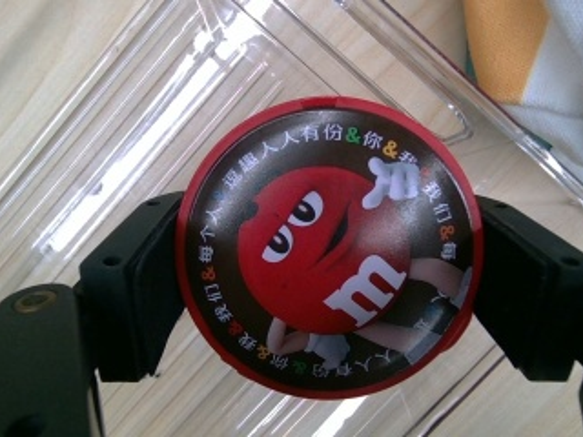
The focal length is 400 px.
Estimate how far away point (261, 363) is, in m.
0.084
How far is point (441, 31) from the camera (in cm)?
15.7
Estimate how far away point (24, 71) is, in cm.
16.4
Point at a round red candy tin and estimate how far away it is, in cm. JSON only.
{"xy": [330, 232], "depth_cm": 8.0}
